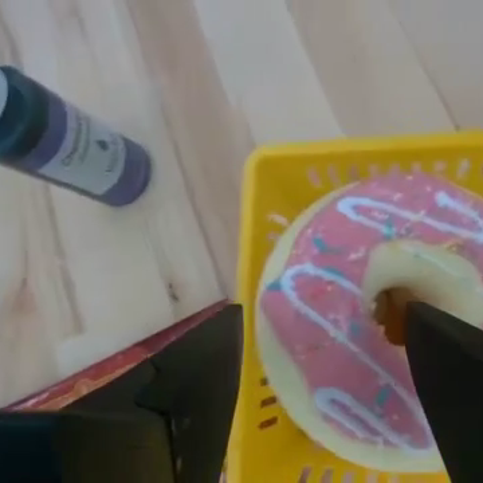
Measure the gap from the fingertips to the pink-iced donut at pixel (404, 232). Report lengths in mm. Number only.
31

